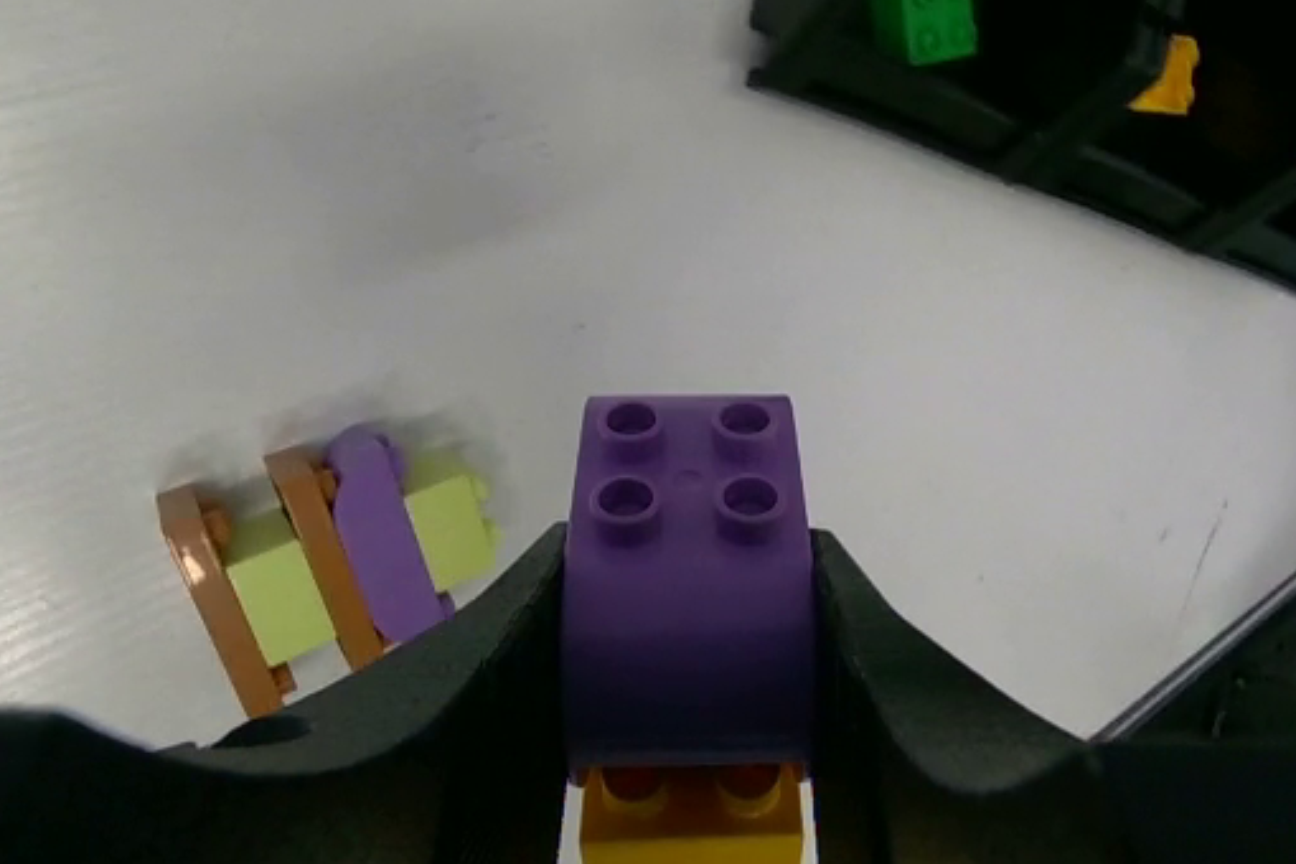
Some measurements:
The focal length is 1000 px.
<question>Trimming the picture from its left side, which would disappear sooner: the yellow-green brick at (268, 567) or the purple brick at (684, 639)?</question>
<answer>The yellow-green brick.</answer>
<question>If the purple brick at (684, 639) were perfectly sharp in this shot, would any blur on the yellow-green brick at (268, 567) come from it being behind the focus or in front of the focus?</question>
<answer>Behind the focus.</answer>
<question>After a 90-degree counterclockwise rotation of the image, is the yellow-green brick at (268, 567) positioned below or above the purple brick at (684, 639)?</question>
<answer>Below.</answer>
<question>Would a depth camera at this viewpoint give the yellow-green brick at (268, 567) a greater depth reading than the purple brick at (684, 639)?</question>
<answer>Yes.</answer>
